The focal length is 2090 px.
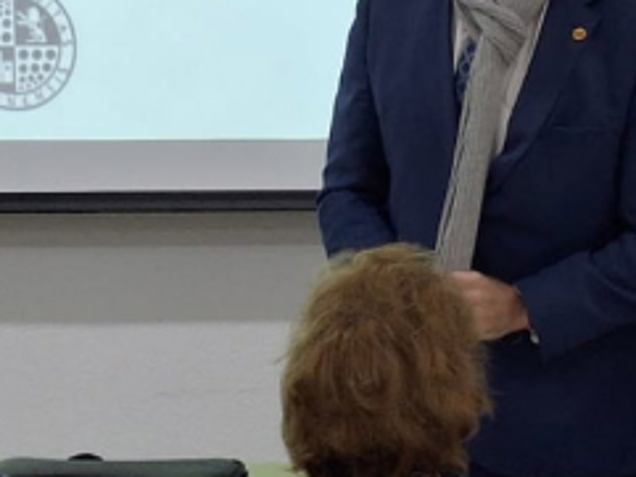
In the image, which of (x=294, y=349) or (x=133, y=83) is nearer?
(x=294, y=349)

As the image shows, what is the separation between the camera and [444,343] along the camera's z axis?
2125mm

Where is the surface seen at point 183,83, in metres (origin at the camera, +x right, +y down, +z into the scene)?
(-0.29, -0.34, 4.60)

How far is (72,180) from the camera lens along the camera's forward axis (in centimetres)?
467

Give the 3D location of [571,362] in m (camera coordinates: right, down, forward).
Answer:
(0.35, 0.17, 2.88)

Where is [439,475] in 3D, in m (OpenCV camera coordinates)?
(0.12, 0.23, 2.06)

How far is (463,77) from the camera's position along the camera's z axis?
298 centimetres

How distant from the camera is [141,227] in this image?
4730 millimetres

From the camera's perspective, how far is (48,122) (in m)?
4.68

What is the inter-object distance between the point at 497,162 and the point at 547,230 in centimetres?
12

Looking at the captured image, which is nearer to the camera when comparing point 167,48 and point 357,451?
point 357,451

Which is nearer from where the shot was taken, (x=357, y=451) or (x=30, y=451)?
(x=357, y=451)

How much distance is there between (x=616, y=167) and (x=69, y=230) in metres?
2.09

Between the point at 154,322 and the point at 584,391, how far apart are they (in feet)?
6.57

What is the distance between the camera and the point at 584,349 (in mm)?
2890

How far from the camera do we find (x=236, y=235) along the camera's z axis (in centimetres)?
467

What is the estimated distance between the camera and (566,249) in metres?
2.93

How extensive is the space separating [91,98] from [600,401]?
2.06m

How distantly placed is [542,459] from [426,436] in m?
0.86

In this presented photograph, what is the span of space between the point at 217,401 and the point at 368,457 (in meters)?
2.73

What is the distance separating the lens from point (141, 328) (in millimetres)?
4749
